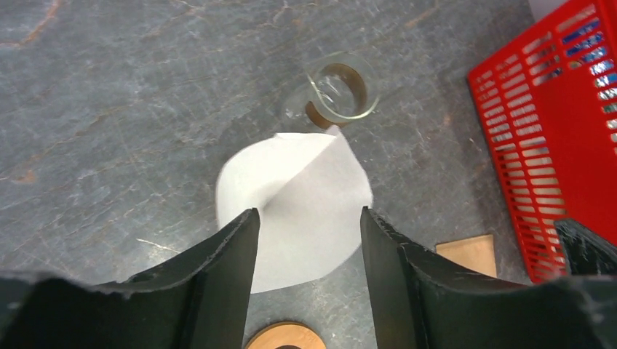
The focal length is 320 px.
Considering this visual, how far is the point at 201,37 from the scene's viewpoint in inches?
16.38

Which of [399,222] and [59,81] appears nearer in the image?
[59,81]

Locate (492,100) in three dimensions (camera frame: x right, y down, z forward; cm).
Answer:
(28.3, -11.8, 49.2)

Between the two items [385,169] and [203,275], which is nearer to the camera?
[203,275]

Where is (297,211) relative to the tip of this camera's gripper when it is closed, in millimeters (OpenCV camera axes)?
(-9, 6, 63)

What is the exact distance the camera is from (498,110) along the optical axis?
1.610 feet

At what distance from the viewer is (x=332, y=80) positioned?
37.3cm

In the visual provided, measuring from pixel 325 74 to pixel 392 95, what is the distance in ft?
0.570

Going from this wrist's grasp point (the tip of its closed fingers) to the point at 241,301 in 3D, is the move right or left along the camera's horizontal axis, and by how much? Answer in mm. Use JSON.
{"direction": "left", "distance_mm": 23}

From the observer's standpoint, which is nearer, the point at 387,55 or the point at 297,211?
the point at 297,211

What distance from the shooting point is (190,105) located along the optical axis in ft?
1.329

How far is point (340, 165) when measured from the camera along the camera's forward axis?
224 millimetres

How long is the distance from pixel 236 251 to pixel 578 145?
1.517ft

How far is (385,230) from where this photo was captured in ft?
0.351

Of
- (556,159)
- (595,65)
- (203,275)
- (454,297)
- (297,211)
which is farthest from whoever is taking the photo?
(556,159)

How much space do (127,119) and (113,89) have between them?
41 millimetres

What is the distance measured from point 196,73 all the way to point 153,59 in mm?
53

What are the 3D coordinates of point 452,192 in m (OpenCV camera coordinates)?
(0.227, 0.028, 0.509)

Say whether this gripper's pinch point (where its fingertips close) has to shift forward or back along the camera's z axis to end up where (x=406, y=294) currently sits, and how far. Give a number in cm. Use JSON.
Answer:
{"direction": "back", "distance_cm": 7.5}

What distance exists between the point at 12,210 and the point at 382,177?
0.456 metres

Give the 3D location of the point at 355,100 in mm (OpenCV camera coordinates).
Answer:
(50, -90, 379)

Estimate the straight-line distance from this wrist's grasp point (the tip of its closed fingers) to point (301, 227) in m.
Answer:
0.065

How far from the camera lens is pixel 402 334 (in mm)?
77

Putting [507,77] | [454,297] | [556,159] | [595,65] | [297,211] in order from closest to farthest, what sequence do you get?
[454,297] → [297,211] → [595,65] → [556,159] → [507,77]

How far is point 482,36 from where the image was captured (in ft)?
1.827

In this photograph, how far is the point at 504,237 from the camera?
53.2 centimetres

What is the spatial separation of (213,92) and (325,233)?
0.936 ft
